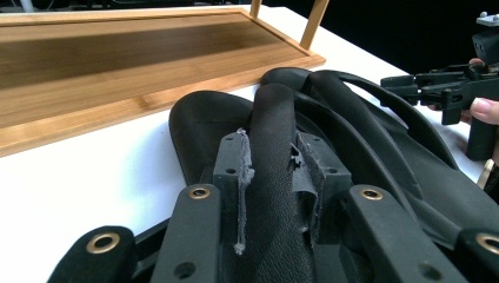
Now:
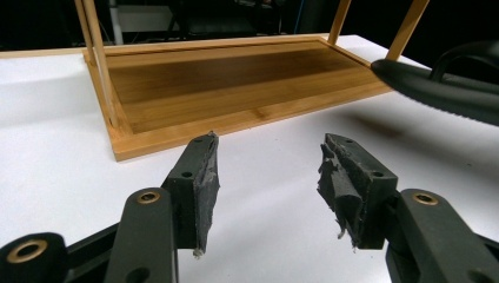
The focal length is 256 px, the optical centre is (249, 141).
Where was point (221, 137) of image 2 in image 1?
[89, 134]
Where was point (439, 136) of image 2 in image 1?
hidden
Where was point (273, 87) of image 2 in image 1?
[172, 69]
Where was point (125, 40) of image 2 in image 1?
[37, 7]
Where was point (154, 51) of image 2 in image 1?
[22, 23]
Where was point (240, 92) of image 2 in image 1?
[129, 76]
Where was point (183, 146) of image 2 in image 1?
[34, 149]
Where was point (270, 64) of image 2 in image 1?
[176, 40]
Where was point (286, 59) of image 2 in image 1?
[197, 34]
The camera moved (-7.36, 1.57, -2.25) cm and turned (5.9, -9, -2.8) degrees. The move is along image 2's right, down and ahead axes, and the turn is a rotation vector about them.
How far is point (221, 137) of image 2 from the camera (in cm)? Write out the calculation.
Same point in image 1: (89, 134)
Lens distortion: small
Without the rotation = (89, 134) rotated by (-5.9, 9, 2.8) degrees = (140, 154)
Shift in x = 140 − 221 = -81 px
Pixels from centre = 140 − 249 = -109 px
Depth = (focal length × move right − pixels from centre × move ahead) ÷ shift = (256 × (-7.36) − (-109) × (-2.25)) ÷ (-81) = (-1884.16 − 245.25) ÷ (-81) = -2129.41 ÷ (-81) = 26.3 cm
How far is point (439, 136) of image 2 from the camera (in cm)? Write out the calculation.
Same point in image 1: hidden, so can't triangulate
Depth by eye ≈ 33.5 cm
